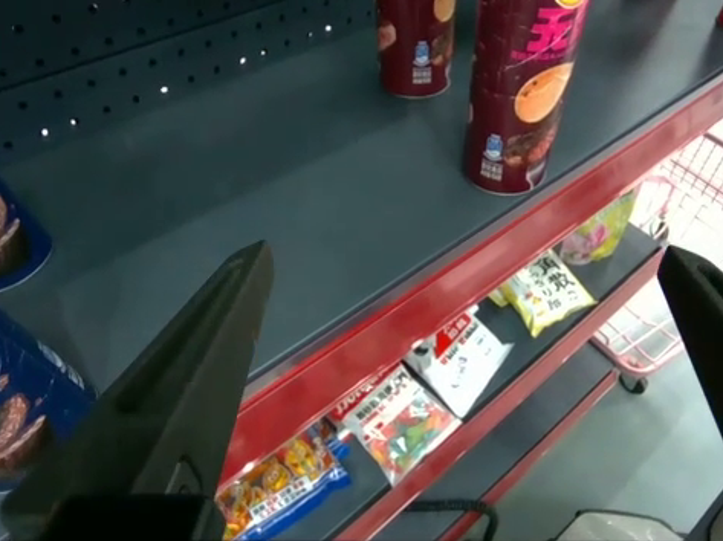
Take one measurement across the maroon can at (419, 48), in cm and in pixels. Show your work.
True span ~ 6.2 cm
Edges: (379, 48), (453, 48)
Span in pixels = 453 - 379 = 74 px
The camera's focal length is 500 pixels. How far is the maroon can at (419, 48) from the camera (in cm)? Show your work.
Depth = focal length * true span / span in pixels = 500 * 6.2 / 74 = 41.9 cm
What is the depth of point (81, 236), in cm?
34.8
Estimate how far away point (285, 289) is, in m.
0.319
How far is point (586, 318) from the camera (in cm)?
82.4
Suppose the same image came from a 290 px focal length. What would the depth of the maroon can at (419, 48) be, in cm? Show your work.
Depth = focal length * true span / span in pixels = 290 * 6.2 / 74 = 24.3 cm
